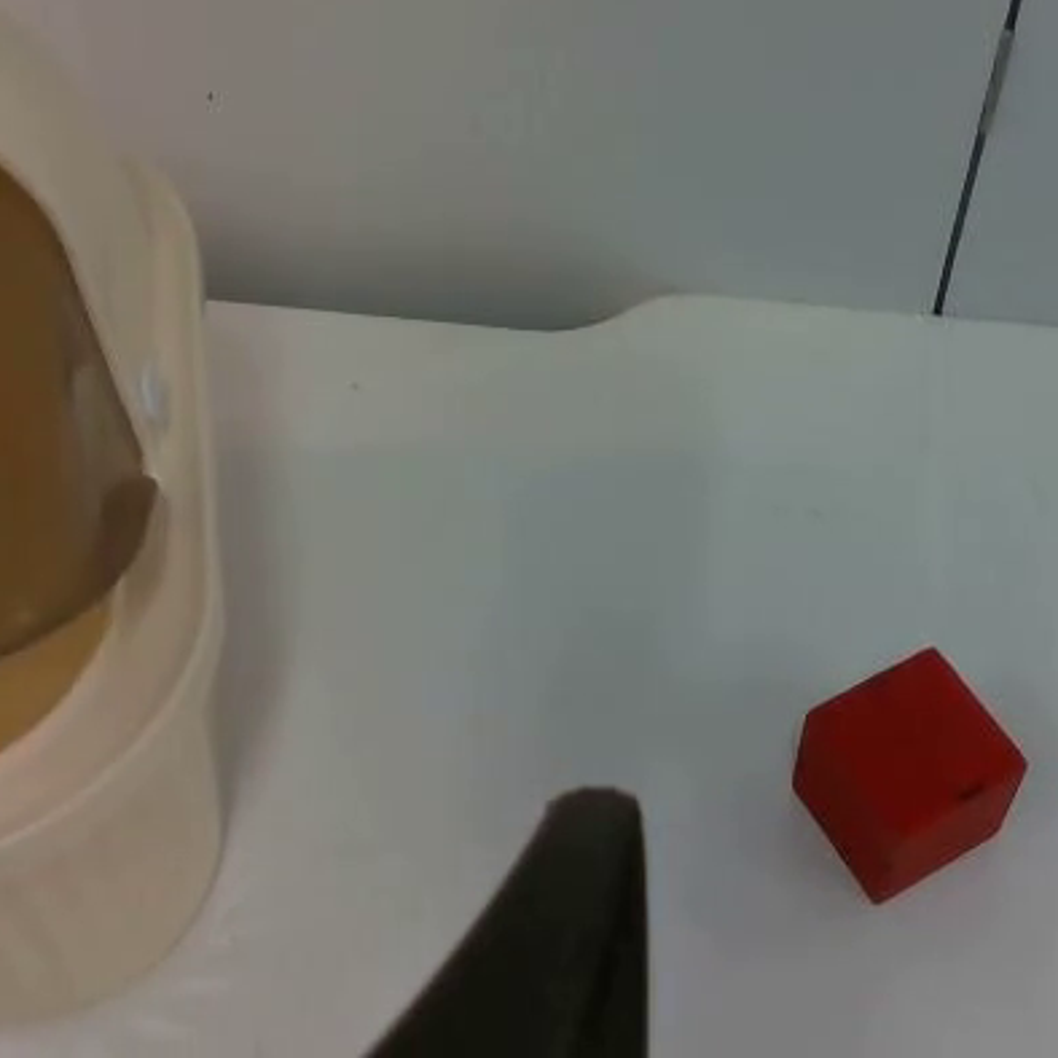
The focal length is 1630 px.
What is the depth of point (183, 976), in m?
0.49
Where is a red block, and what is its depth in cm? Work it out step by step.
Pixel: (908, 772)
Opposite edges: (822, 828), (990, 712)
Size in the image = √((990 − 822)² + (828 − 712)²) = 204 px
Real size ≈ 6.8 cm
Distance from the camera = focal length × real size ÷ size in the image = 1630 × 6.8 ÷ 204 = 54.3 cm
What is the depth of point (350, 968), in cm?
50.0
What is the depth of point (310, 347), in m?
0.67
